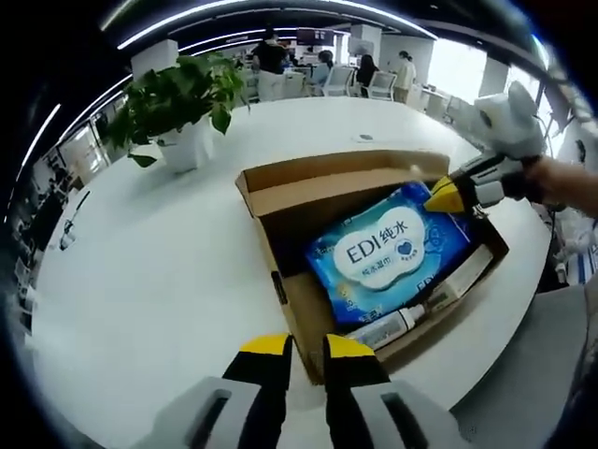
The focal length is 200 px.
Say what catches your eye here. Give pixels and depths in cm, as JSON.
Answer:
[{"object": "shoe box", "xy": [290, 309], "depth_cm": 13.3}, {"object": "slim white tube", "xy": [392, 323], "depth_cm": 17.8}, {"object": "big white table", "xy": [140, 271], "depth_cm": 24.2}, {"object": "potted plant", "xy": [177, 103], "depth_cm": 23.5}, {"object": "blue wet-wipe pack", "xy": [388, 253], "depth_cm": 19.0}]

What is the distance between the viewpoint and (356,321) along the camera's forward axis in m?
0.18

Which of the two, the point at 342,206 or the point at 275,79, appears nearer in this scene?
the point at 342,206

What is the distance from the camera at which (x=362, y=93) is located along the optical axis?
229.7cm

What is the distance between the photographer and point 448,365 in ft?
0.54

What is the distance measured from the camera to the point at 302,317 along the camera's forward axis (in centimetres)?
20.9

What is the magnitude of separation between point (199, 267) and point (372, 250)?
9.07 inches

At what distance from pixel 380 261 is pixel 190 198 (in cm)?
36.3

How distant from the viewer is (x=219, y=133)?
541 mm

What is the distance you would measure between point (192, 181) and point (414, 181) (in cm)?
43.7

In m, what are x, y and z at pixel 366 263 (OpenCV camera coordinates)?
(0.059, 0.019, 0.193)

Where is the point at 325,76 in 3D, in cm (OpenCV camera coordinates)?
(22.2, -214.6, 182.4)

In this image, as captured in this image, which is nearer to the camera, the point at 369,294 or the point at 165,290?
the point at 369,294

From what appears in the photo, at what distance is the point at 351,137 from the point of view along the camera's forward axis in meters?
0.49

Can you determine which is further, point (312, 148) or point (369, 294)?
point (312, 148)

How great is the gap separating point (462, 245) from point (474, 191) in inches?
2.47

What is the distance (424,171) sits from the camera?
0.29 m

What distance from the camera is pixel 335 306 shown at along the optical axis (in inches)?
7.47
